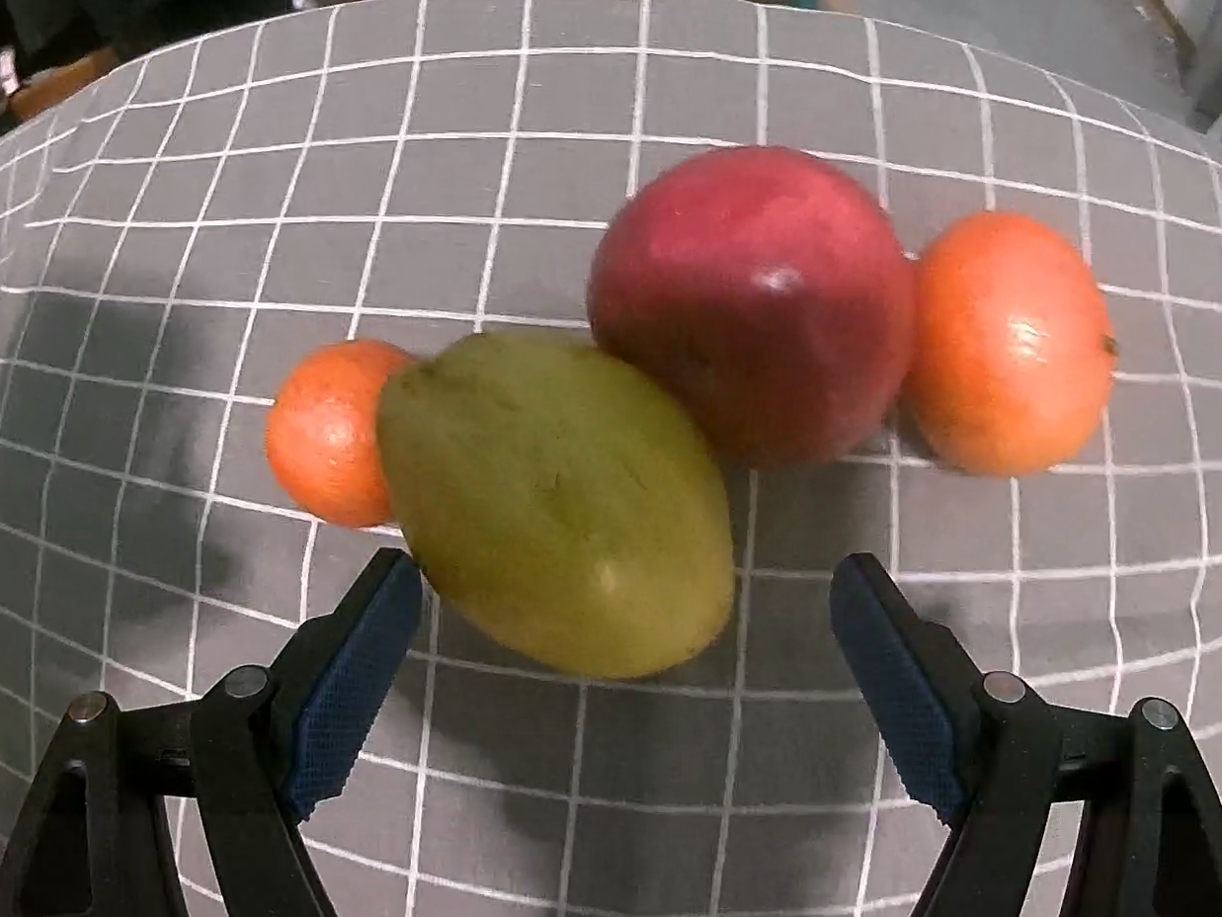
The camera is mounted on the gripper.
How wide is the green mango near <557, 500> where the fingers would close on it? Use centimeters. About 5.9 cm.
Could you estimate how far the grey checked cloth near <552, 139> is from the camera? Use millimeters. About 184 mm.
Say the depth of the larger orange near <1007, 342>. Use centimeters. About 11.3 cm.
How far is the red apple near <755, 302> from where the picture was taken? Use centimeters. About 10.6 cm.
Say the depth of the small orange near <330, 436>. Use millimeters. About 123 mm.
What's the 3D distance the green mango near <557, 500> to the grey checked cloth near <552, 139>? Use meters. About 0.136 m.
